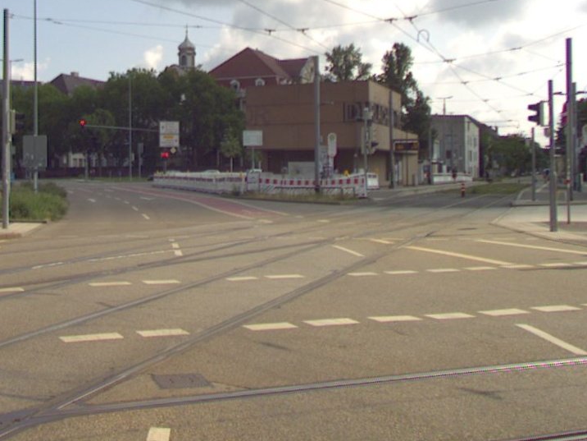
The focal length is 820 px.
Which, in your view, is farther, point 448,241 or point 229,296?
point 448,241

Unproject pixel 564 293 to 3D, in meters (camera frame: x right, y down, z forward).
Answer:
(3.32, 0.87, 11.45)

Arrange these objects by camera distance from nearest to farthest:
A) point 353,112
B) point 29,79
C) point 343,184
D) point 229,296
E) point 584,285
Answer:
1. point 229,296
2. point 584,285
3. point 29,79
4. point 343,184
5. point 353,112

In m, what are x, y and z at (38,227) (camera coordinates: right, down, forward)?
(-7.56, 0.25, 23.65)

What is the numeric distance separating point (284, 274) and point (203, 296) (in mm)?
2702

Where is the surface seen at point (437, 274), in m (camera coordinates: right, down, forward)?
(2.11, 0.78, 13.36)

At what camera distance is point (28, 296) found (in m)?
9.66

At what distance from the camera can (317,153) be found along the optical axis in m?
60.2

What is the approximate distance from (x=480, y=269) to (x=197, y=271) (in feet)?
14.9

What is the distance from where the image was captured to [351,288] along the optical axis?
11247mm

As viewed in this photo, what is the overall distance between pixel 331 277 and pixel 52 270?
166 inches

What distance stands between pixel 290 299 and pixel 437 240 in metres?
11.0

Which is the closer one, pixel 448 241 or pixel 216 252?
pixel 216 252

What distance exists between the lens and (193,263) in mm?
14094

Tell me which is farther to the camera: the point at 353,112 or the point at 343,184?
the point at 353,112

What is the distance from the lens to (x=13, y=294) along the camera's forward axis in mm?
9638

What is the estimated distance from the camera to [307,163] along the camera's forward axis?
2521 inches

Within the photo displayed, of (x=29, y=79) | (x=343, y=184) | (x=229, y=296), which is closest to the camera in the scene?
(x=229, y=296)

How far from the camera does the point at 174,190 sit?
7202 centimetres

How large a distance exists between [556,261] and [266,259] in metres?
4.97

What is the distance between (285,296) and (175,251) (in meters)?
6.21

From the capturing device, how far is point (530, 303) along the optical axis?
10.4 meters

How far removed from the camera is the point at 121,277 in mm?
11758
